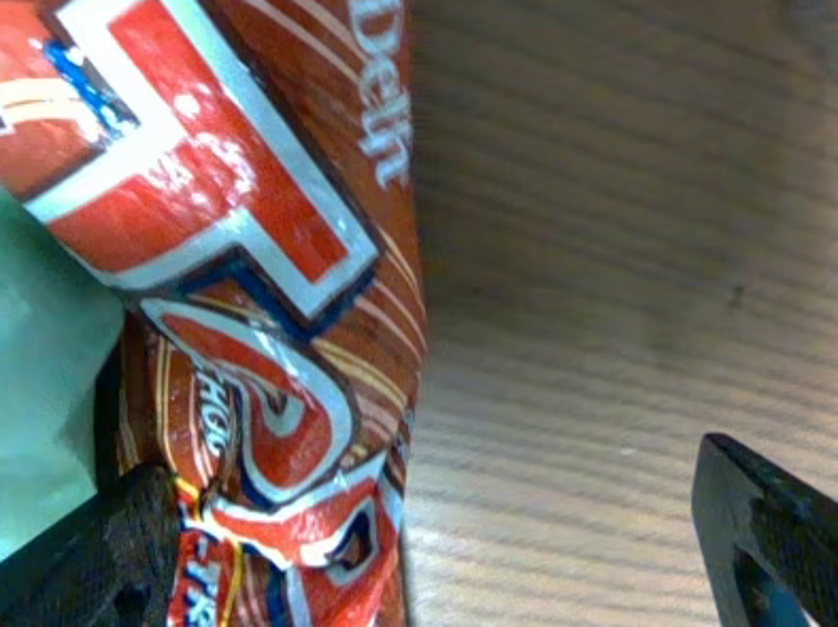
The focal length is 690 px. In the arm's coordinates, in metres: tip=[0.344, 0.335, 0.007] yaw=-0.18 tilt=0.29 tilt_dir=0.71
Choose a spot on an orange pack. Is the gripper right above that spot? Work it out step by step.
Orange pack: pixel (141, 28)
Where the gripper would land: (407, 507)
Offset right in the picture ≈ -0.027 m
Offset up in the picture ≈ 0.060 m
Picture right, in the arm's axes = (cos(yaw), sin(yaw)) = (cos(-0.18), sin(-0.18)) = (0.984, -0.179)
Picture up, in the arm's axes = (-sin(yaw), cos(yaw)) = (0.179, 0.984)
Move = offset right · picture right + offset up · picture up = -0.027 · (0.984, -0.179) + 0.060 · (0.179, 0.984) = (-0.016, 0.064) m
Goal = tip + move = (0.344, 0.335) + (-0.016, 0.064) = (0.328, 0.399) m
Length of the move = √((-0.016)² + 0.064²) = 0.066 m
Lined up (within 0.02 m)? 0.066 ≥ 0.02, so no
